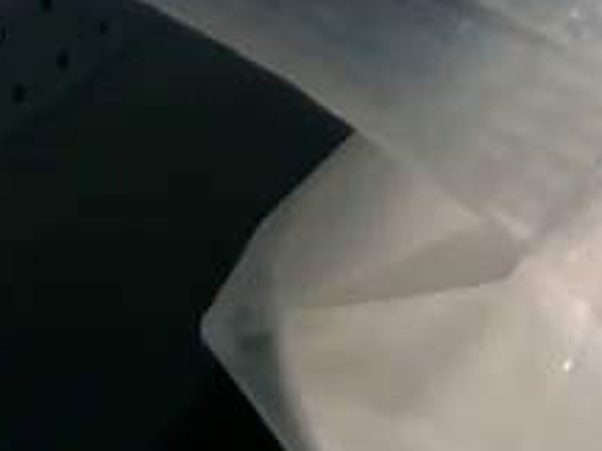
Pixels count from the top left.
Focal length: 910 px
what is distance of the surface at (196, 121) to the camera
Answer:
Roughly 37.7 cm.
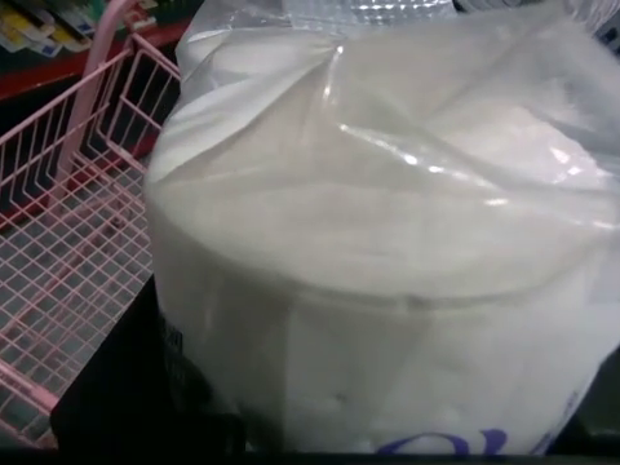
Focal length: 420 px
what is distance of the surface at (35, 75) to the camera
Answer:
Roughly 87.1 cm.
